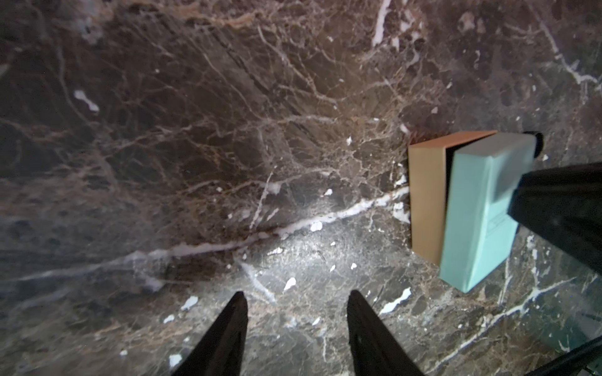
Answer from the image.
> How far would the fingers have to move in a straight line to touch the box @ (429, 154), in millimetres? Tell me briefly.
approx 110 millimetres
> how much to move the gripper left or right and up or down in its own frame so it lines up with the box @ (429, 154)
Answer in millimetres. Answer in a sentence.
Move the gripper 82 millimetres to the right and 44 millimetres up.
